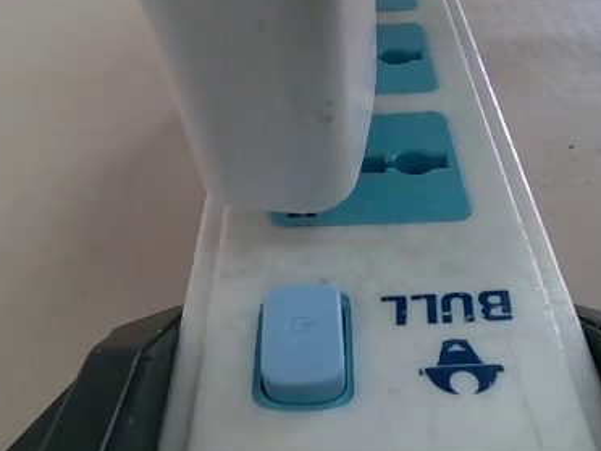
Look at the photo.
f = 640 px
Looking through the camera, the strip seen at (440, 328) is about 86 mm away.
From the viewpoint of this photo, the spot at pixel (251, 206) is 98 mm away.
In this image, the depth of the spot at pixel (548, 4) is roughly 244 mm.
